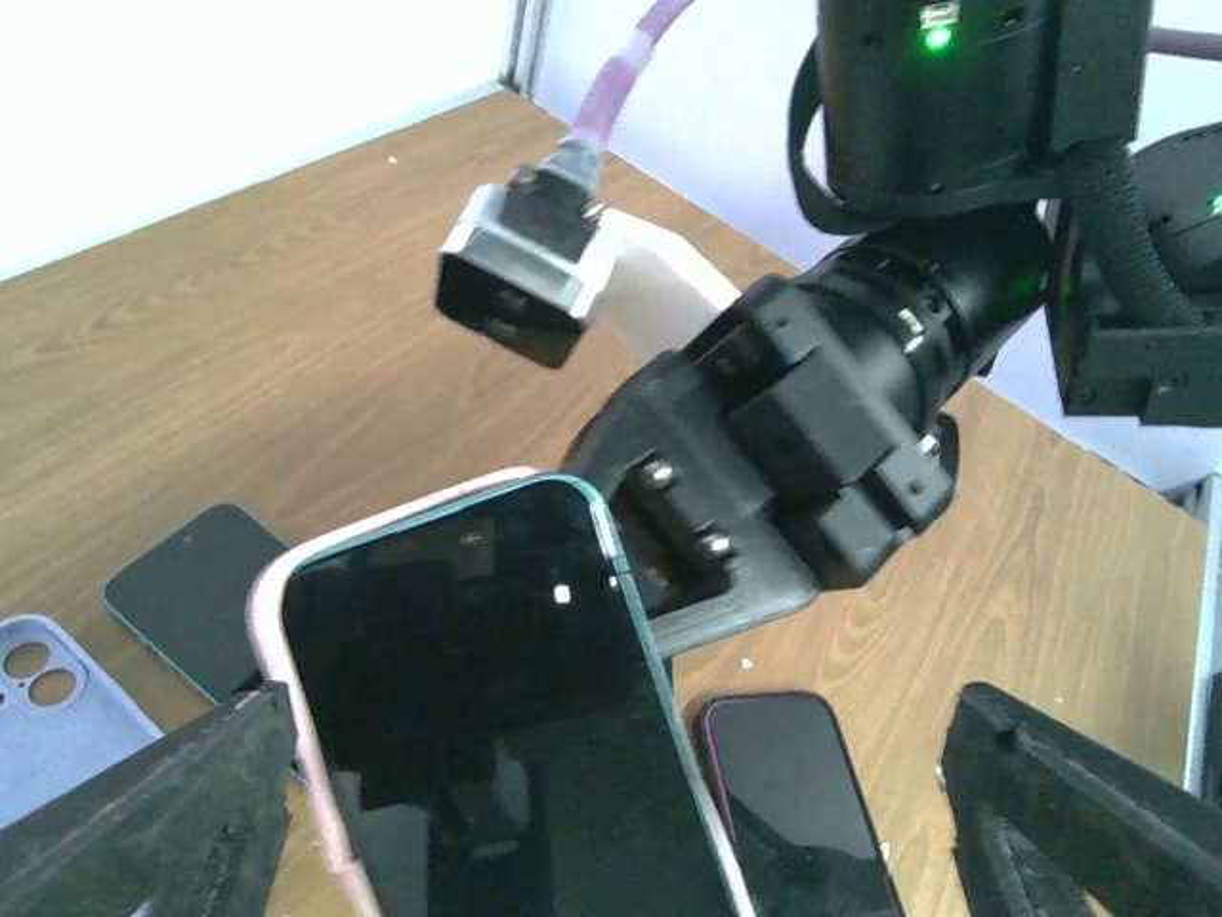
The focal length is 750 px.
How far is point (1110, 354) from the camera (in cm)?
18.7
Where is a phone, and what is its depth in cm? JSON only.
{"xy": [499, 763], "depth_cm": 15.3}
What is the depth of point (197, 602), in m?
0.336
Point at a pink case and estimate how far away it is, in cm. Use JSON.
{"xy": [264, 625], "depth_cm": 14.2}
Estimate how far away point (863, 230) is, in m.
0.212
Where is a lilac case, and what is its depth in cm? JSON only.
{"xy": [58, 746], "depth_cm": 29.2}
